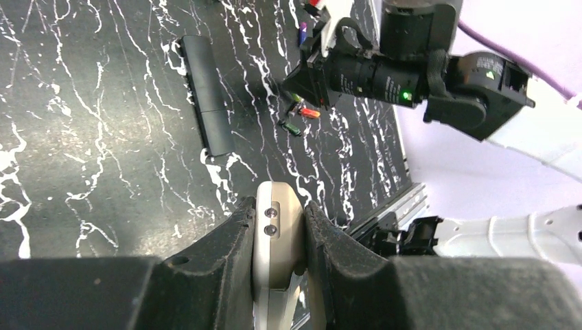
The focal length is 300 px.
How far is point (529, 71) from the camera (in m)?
0.295
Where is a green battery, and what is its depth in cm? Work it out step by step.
Pixel: (292, 128)
Edge pixels: (279, 120), (301, 135)
Size in the image = √((301 - 279)² + (135 - 120)²) = 27 px
Actual size ≈ 4.4 cm
Distance = focal length · actual size / size in the image = 300 · 4.4 / 27 = 48.9 cm
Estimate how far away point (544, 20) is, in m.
0.553
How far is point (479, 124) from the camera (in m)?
0.290
